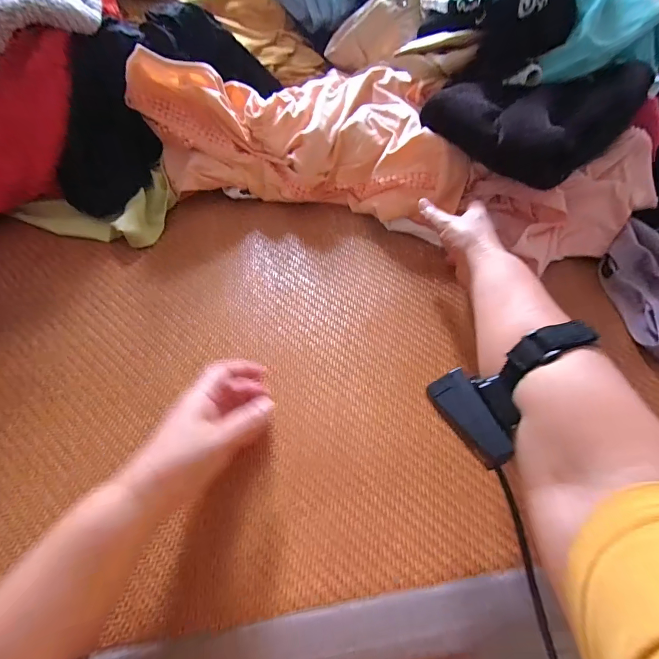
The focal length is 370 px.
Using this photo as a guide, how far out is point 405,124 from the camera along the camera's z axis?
18.53 inches

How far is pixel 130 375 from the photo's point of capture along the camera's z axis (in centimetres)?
37.4

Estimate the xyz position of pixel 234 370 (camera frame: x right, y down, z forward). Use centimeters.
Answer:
(-8.4, 3.7, 32.2)

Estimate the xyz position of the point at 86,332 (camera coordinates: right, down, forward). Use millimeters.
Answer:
(-263, 3, 397)

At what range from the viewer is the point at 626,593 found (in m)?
0.163

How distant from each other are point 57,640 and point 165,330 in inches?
10.57

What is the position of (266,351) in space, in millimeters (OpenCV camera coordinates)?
(-67, 23, 394)

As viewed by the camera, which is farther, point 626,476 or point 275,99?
point 275,99

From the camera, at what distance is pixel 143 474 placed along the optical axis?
23.6 centimetres

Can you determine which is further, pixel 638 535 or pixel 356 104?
pixel 356 104

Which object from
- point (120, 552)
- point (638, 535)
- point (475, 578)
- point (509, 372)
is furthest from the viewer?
point (475, 578)

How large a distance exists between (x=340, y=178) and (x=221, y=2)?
0.484 metres

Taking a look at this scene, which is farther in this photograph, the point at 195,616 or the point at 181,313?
the point at 181,313

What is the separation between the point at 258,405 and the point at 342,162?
34.9 centimetres

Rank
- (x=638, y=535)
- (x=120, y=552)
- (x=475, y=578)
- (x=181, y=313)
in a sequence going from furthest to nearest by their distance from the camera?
1. (x=181, y=313)
2. (x=475, y=578)
3. (x=120, y=552)
4. (x=638, y=535)

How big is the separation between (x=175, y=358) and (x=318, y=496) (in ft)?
0.665

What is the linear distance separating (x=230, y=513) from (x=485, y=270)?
1.019 ft

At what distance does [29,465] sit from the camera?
32.7 centimetres

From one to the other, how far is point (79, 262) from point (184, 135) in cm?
21.1

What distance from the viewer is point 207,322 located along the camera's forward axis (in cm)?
40.9

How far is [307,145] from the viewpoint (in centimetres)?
46.3

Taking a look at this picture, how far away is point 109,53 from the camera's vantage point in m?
0.459

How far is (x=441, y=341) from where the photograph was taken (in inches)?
16.06
